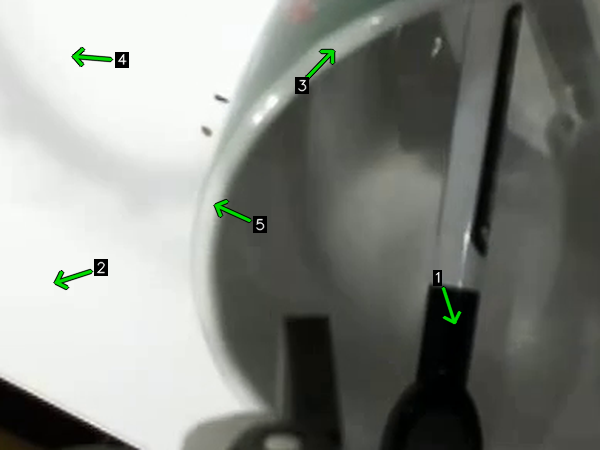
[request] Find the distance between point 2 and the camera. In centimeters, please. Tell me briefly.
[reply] That's 31.9 cm.
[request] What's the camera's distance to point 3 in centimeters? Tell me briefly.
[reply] It's about 16.4 cm away.
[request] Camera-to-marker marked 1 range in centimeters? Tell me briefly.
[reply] Its depth is about 19.9 cm.
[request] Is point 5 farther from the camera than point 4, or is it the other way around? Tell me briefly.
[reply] Point 4 is farther.
